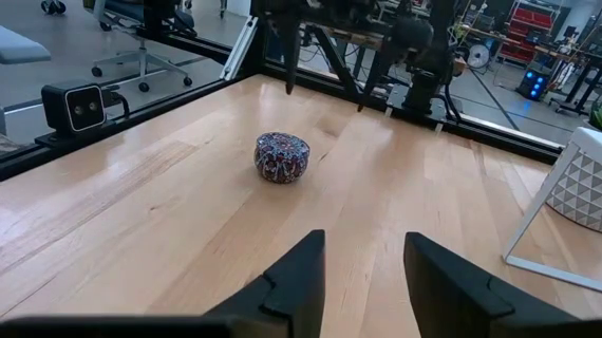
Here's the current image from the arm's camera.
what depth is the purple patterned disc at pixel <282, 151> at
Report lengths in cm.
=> About 37.2 centimetres from the camera.
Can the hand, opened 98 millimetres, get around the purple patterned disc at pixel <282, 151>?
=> yep
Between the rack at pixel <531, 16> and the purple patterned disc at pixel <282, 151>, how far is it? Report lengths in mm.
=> Looks like 4559 millimetres.
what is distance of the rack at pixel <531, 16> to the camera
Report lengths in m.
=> It's about 3.839 metres away.
